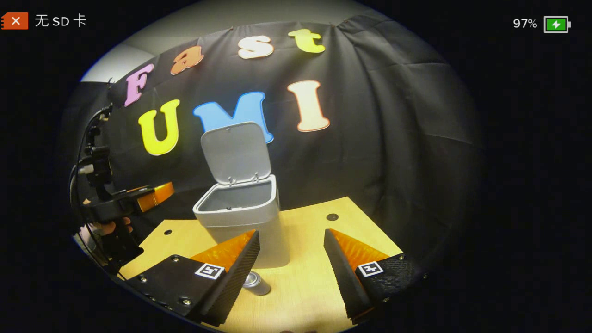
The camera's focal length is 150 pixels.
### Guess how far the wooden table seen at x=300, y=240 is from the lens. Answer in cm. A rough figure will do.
It's about 50 centimetres away.

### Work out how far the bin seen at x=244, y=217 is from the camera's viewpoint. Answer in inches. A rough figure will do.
It's about 11 inches away.

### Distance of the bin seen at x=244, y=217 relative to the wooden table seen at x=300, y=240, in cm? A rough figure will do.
It's about 32 centimetres.

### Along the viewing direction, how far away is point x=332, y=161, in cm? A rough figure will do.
I'd say 77 centimetres.

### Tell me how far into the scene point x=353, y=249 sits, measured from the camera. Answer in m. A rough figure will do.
About 0.10 metres from the camera.

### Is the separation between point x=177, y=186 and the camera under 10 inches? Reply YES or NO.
NO

